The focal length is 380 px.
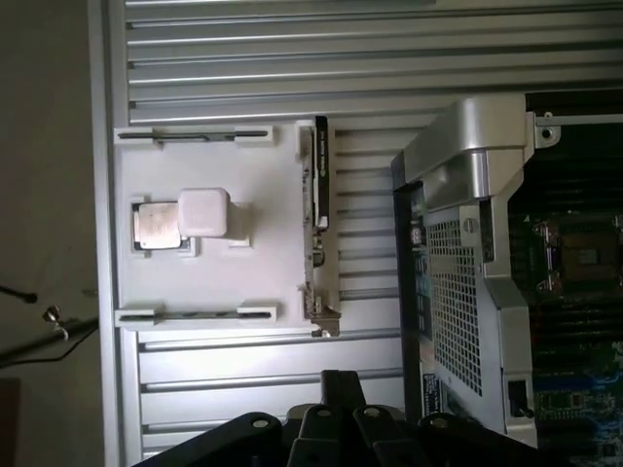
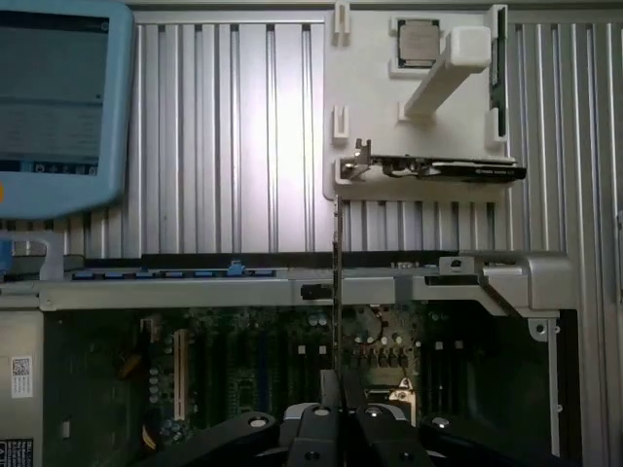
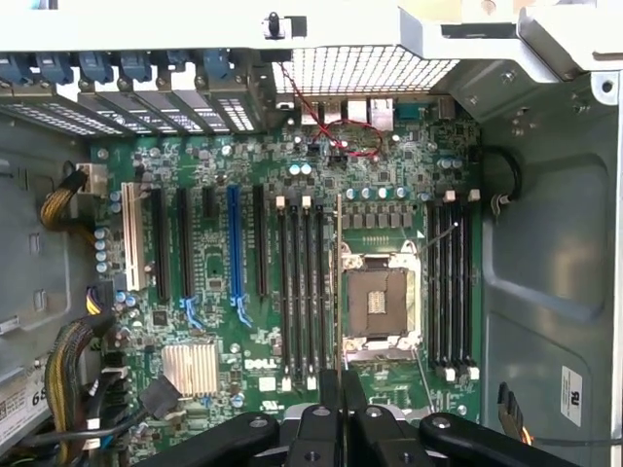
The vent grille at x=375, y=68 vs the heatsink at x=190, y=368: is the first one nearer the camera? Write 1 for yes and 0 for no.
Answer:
1
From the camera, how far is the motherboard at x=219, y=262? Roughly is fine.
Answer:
around 32 centimetres
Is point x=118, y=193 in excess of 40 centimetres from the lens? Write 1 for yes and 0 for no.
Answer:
0
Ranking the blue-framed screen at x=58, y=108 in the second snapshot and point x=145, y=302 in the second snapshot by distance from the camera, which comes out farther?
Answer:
the blue-framed screen at x=58, y=108 in the second snapshot
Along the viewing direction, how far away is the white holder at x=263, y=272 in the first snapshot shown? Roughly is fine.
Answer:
around 36 centimetres
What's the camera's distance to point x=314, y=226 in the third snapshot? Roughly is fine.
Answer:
around 32 centimetres
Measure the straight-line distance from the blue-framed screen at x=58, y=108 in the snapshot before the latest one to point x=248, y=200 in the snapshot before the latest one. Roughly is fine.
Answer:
around 21 centimetres
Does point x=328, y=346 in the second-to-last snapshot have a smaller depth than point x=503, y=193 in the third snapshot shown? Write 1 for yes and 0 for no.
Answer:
0
